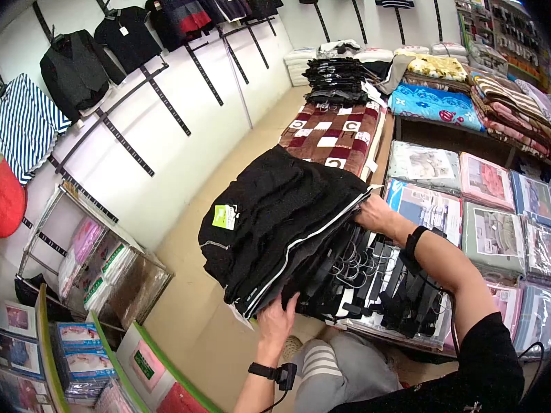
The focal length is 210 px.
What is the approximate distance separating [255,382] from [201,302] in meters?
1.49

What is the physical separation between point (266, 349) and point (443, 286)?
384 millimetres

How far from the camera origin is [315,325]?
3.879 feet

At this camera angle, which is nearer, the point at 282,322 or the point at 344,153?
the point at 282,322

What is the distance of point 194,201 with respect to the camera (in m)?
2.06

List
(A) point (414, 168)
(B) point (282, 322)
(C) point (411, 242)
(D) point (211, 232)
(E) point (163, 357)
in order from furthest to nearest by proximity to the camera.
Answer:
(E) point (163, 357), (A) point (414, 168), (D) point (211, 232), (B) point (282, 322), (C) point (411, 242)

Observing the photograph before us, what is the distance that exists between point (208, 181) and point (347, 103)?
5.382 feet

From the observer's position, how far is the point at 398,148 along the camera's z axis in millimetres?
907

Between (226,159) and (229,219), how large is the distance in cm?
189.5

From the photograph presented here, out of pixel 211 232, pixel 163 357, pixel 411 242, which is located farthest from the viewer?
pixel 163 357

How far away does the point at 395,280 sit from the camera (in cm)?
54.7

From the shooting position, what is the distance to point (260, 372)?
1.142 feet

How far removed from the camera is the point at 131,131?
54.91 inches

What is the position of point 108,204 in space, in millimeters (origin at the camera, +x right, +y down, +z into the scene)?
(-1461, -9, 1438)

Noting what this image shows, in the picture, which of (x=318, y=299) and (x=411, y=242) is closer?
(x=411, y=242)

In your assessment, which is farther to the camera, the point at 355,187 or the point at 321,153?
the point at 321,153

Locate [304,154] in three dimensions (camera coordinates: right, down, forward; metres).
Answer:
(0.128, -0.230, 0.913)

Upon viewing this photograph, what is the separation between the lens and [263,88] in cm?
258.3

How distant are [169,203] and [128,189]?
1.417 ft

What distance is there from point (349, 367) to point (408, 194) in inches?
27.42

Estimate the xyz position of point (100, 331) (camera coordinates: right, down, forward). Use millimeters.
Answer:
(-1034, 761, 764)

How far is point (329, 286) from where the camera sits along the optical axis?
0.57 meters

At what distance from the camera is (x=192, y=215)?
1.98 m
